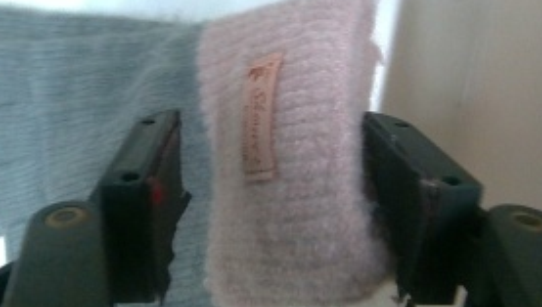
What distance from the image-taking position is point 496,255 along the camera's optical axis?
0.068 m

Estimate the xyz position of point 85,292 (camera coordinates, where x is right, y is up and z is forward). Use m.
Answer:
(-0.024, -0.018, 0.053)

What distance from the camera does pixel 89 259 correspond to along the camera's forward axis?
59mm

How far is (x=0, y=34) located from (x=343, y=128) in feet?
0.492

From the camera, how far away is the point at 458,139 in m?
0.156

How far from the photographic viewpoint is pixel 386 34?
0.507ft

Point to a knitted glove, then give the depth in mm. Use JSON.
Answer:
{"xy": [276, 169], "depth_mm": 96}

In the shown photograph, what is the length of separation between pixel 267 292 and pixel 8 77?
0.132 metres

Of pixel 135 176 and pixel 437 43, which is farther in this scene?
pixel 437 43

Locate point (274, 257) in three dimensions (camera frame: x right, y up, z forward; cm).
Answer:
(0.1, -2.3, 9.8)

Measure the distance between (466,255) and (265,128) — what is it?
1.82 inches

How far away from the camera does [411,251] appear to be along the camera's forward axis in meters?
0.082

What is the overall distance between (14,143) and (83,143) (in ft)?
0.100

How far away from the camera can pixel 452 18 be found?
152mm

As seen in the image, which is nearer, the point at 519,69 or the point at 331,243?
the point at 331,243

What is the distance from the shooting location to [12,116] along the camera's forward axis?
15.2 cm

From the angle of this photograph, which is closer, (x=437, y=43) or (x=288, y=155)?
(x=288, y=155)

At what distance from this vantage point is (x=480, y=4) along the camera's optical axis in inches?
5.92
